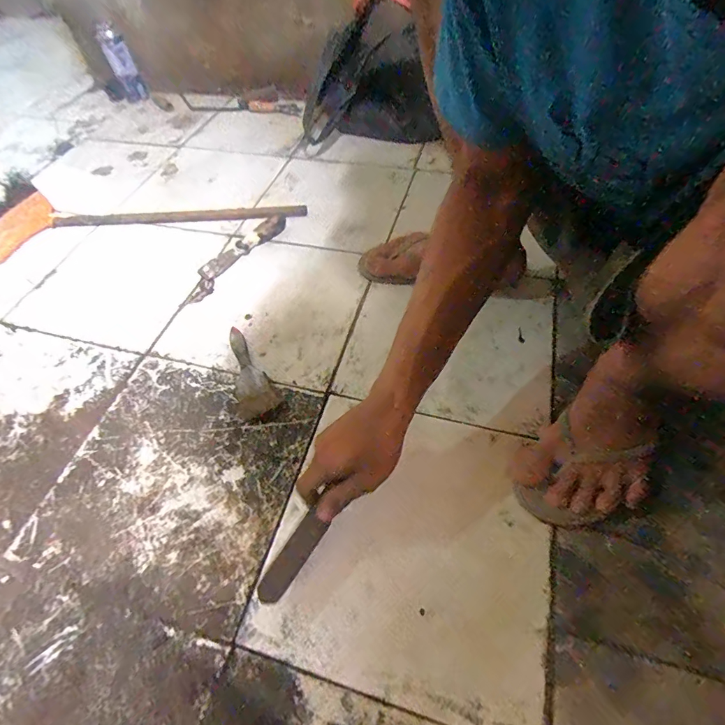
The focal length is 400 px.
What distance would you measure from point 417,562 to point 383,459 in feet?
0.458

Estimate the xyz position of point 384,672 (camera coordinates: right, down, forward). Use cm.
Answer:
(2.1, 29.6, 38.4)

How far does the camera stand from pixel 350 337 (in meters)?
0.625

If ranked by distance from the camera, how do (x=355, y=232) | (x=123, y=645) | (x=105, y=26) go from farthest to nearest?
(x=105, y=26), (x=355, y=232), (x=123, y=645)

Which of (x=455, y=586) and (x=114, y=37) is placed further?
(x=114, y=37)

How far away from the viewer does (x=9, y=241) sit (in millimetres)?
824

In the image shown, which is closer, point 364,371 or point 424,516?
point 424,516

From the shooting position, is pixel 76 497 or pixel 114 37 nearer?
pixel 76 497

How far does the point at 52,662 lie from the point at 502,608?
455 mm

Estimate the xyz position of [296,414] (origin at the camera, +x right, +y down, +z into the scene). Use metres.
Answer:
(-0.090, 0.071, 0.549)

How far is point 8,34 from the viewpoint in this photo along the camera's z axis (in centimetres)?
137.7

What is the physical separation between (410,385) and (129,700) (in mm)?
401

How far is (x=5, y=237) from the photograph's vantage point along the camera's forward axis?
81.8cm

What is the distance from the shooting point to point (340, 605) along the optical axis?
419 millimetres

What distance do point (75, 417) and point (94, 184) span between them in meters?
0.756

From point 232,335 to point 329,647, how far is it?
43.5 cm

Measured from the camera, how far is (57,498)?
49.9 cm

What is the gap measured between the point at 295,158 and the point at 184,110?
457mm

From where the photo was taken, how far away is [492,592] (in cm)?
42.2

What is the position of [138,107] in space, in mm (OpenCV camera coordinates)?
(-667, -760, 1200)

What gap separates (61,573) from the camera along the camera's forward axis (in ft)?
1.479

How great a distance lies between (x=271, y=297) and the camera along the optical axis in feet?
2.280

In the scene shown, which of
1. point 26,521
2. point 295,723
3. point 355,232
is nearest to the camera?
point 295,723
